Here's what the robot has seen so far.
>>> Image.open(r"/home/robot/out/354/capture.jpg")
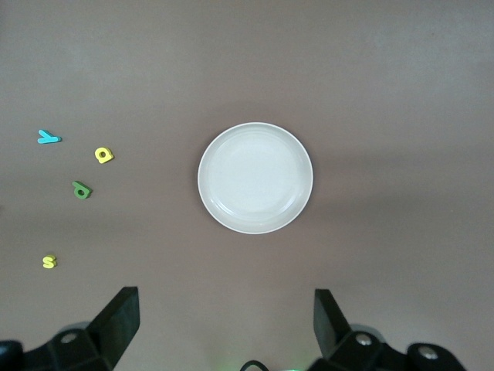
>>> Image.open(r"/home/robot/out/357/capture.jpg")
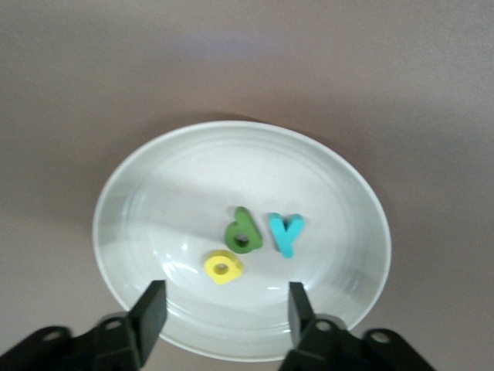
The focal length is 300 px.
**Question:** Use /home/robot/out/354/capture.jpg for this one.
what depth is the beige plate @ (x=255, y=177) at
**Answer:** ~53 centimeters

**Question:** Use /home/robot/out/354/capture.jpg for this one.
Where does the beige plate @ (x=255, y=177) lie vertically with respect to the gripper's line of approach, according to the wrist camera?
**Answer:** Up: 3 centimeters

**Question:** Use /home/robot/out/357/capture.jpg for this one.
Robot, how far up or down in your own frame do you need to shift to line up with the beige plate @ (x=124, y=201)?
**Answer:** Up: 5 centimeters

